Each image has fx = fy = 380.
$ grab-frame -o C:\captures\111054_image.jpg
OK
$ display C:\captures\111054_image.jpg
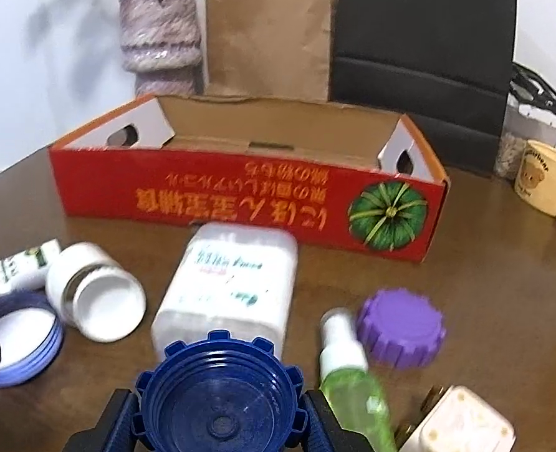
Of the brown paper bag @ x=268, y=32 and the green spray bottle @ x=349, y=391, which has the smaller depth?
The green spray bottle
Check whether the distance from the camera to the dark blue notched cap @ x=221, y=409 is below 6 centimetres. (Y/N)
N
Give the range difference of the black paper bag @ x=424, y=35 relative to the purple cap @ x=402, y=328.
25.0 centimetres
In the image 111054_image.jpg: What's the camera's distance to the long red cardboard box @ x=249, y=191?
28.2 centimetres
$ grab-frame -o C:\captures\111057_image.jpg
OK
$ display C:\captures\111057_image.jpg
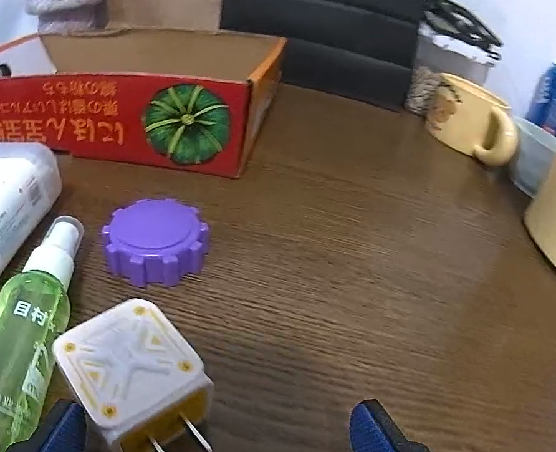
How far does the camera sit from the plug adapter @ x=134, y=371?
10.2 centimetres
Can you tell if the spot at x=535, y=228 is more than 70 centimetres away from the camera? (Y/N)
N
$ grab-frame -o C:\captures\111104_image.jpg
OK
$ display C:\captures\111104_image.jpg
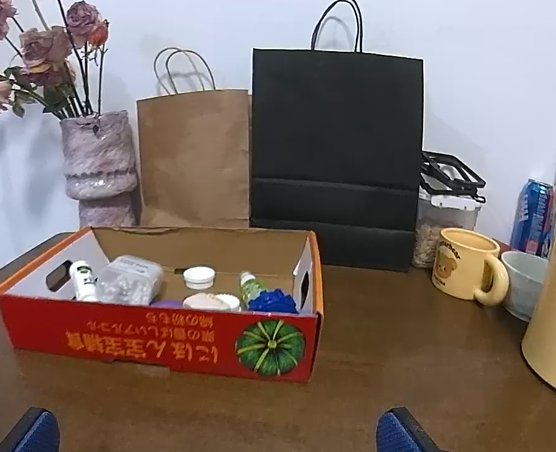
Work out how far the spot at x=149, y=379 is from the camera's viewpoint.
30.7 centimetres
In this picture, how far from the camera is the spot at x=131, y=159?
62.7 centimetres
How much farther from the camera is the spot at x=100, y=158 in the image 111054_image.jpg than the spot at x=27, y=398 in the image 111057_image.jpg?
18.9 centimetres
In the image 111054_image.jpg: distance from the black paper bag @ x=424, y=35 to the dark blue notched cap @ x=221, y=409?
51.7 centimetres
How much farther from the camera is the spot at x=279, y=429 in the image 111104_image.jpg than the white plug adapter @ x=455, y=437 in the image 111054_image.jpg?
13.5 centimetres
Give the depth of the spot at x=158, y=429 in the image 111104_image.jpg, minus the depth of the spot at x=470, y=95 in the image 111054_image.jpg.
-21.7 centimetres
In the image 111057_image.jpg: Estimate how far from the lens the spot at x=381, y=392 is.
14.7 centimetres
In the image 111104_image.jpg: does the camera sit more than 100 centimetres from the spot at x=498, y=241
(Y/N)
N
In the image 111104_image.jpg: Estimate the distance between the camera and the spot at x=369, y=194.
55.3 centimetres
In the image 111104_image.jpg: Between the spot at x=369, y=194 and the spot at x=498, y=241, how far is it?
30.5 centimetres
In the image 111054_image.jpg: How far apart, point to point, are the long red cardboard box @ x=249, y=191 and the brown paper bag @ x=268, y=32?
37.3 centimetres
